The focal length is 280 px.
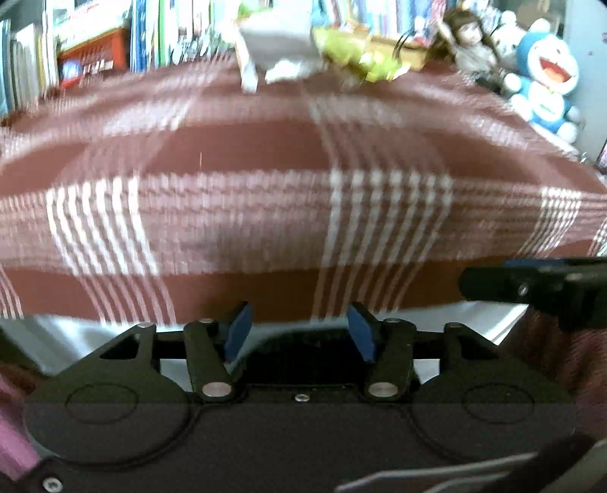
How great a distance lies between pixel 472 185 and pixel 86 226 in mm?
280

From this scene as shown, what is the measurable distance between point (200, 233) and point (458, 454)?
174 mm

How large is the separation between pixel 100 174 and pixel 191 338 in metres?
0.152

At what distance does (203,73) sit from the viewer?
15.22 inches

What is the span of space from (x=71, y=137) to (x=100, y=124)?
0.037 m

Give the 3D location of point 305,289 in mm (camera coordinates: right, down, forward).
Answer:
(3, 40, 225)

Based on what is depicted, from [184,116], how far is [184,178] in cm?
11.1

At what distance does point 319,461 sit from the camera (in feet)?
0.129

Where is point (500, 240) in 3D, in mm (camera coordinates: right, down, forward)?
(180, 1, 211)

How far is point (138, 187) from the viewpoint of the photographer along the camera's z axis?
15.6 cm

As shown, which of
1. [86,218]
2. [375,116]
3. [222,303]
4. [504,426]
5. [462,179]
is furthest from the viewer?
[375,116]

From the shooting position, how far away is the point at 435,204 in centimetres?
18.1

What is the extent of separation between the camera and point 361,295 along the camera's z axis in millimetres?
242

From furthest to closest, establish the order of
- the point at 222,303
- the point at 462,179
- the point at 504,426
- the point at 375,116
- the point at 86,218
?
the point at 375,116 → the point at 222,303 → the point at 462,179 → the point at 86,218 → the point at 504,426

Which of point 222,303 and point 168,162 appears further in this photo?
point 222,303

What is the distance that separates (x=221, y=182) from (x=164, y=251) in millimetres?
66

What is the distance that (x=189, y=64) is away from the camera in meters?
0.477

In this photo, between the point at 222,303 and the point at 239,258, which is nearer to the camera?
the point at 239,258

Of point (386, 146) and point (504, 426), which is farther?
point (386, 146)

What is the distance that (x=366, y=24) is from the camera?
58.2 centimetres

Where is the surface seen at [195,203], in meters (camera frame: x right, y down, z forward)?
(-0.065, -0.022, 0.163)

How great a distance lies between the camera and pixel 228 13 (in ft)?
1.762

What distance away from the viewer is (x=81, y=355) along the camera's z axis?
0.412 meters
